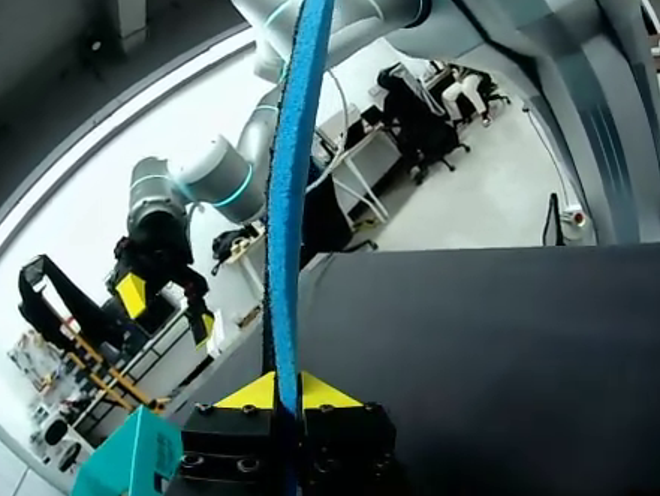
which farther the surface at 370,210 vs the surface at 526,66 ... the surface at 370,210
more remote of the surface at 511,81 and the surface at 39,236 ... the surface at 39,236
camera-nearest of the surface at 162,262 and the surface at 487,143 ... the surface at 162,262
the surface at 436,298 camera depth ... 498 millimeters
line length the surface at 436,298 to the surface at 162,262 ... 415 millimeters
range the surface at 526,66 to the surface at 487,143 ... 2871 millimeters
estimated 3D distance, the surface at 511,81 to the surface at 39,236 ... 3621 millimeters
